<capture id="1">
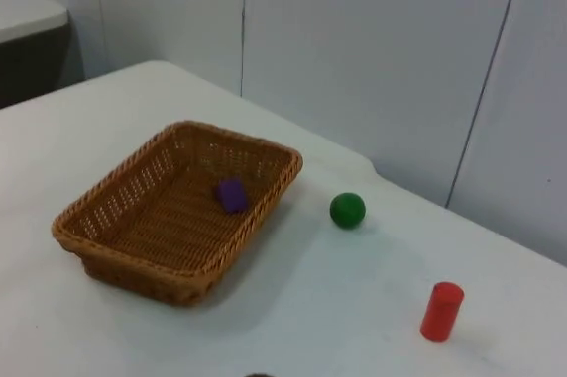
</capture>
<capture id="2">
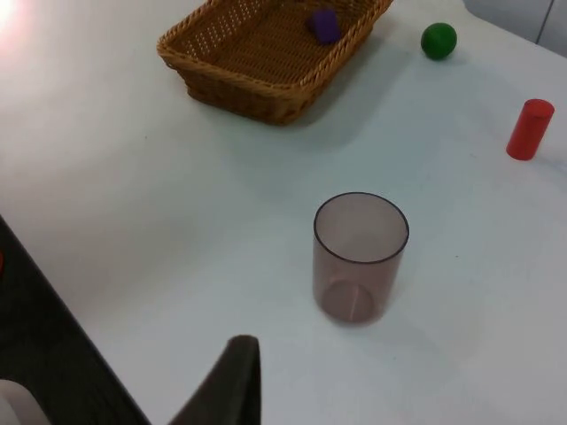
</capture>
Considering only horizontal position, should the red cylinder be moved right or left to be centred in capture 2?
left
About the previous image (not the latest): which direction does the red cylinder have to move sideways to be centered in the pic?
left
